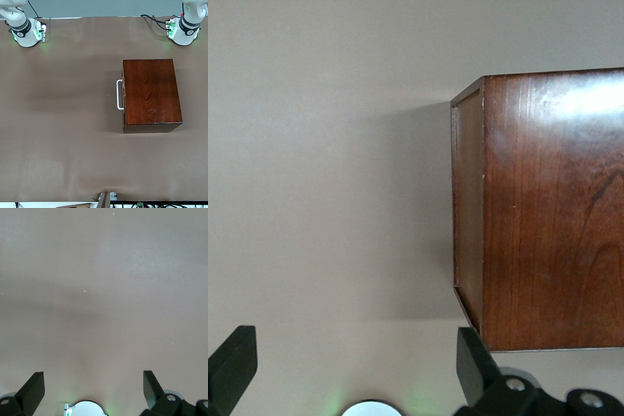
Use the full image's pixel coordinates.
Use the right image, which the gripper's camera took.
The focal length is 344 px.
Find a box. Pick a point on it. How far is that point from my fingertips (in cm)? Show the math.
Where the fingertips would meet: at (356, 345), depth ≈ 16.4 cm
Box: at (560, 203), depth ≈ 40.4 cm
Ahead = object depth - fingertip depth = 40.4 - 16.4 = 24.0 cm
Right of the fingertips ≈ 22.7 cm
Down from the fingertips ≈ -7.7 cm
Distance = sqrt(ahead^2 + right^2 + down^2) = sqrt(24.0^2 + 22.7^2 + (-7.7)^2) = 33.9 cm
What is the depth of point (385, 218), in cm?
63.1
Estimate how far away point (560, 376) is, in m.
0.671
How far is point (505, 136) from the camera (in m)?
0.392
